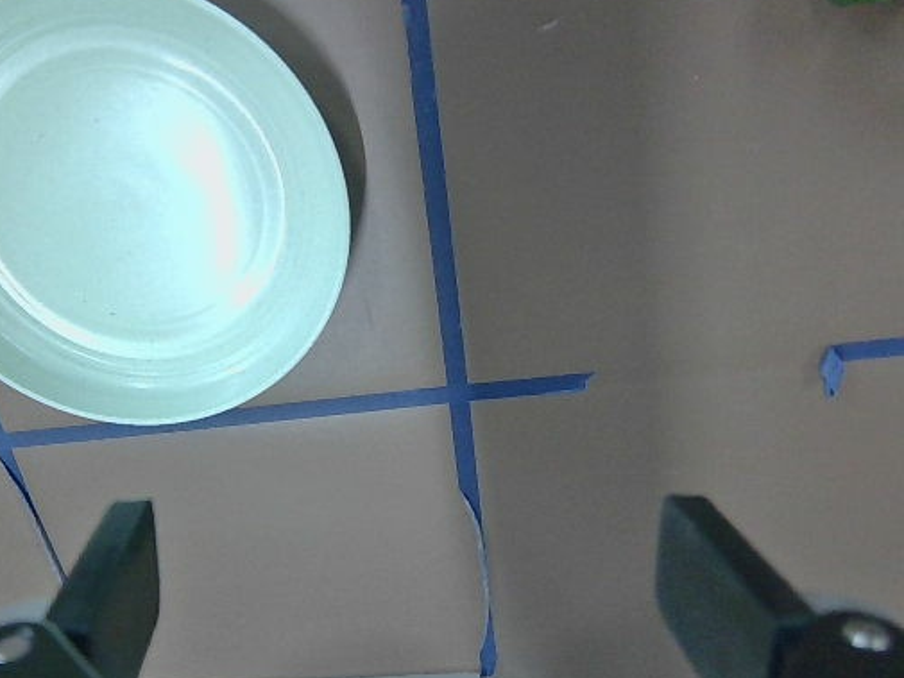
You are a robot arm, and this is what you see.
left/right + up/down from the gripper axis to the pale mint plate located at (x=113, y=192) 11.6 cm to the left; 4.8 cm up
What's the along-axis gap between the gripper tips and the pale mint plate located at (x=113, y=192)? 21.3 cm
